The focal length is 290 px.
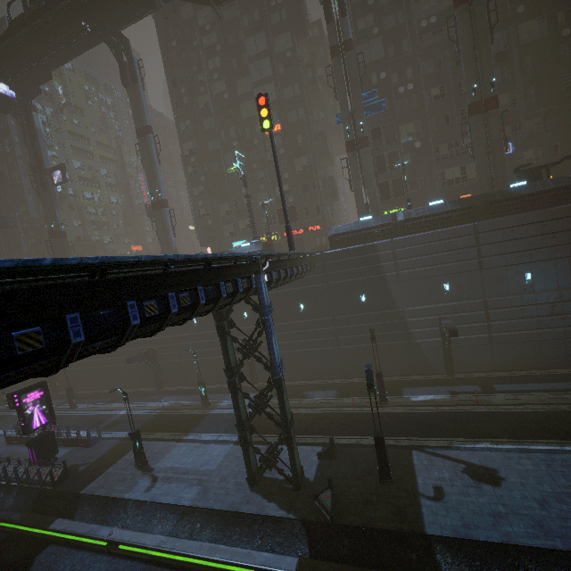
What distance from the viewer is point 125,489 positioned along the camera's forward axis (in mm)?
17031

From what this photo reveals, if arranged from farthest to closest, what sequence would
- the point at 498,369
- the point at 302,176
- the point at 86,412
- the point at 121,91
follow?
the point at 121,91 → the point at 302,176 → the point at 86,412 → the point at 498,369

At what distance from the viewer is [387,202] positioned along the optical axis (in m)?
32.4

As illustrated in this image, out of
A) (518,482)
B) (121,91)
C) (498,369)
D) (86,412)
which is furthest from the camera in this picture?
(121,91)

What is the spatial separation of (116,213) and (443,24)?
65629mm

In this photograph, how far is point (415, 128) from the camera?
3219cm

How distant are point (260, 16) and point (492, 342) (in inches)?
1706

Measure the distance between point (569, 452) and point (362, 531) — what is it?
10.9 m

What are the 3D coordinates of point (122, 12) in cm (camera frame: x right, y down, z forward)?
(-1751, -2931, 3070)

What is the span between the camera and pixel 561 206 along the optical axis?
20.2 metres

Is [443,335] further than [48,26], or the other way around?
[48,26]

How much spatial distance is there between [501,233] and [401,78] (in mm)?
22122

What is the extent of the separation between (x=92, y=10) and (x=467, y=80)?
37.9 metres

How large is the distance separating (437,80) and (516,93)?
7.70 metres

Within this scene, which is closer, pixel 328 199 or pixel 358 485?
pixel 358 485

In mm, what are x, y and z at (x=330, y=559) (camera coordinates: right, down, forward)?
(1857, 11306, 11766)

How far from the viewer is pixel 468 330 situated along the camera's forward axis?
2291 centimetres

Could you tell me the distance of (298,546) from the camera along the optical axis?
1244 centimetres

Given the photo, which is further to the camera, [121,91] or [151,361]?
[121,91]

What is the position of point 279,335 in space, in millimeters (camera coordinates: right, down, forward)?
(-569, 4947, 28016)

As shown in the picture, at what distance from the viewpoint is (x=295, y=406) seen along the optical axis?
75.9 ft

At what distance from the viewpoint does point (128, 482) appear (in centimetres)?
1764

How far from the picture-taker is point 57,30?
31.3m
